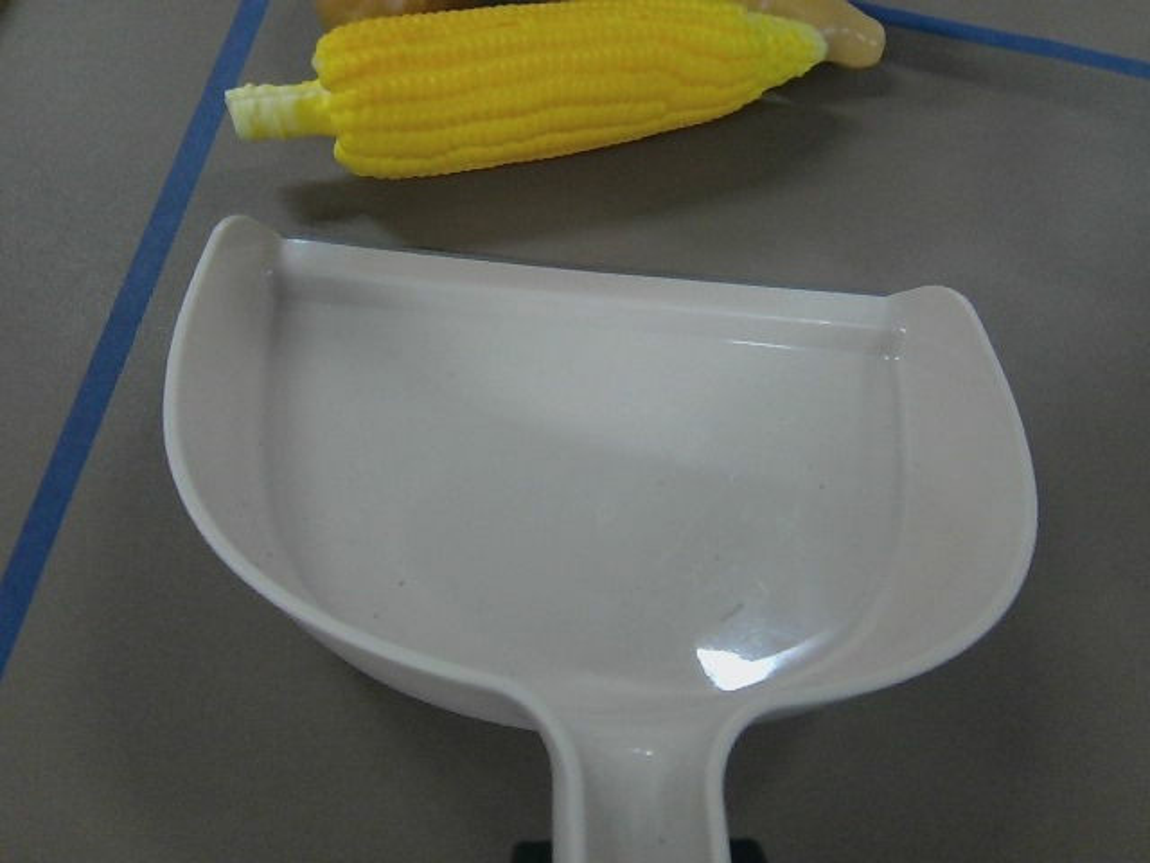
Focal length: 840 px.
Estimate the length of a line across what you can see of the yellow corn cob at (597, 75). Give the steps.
True size ≈ 21.0 cm
Opposite edges: (230, 114), (823, 52)
Size in pixels = √((823 − 230)² + (114 − 52)²) = 596 px
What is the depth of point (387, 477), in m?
0.250
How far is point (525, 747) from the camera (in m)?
0.234
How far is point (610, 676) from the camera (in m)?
0.232
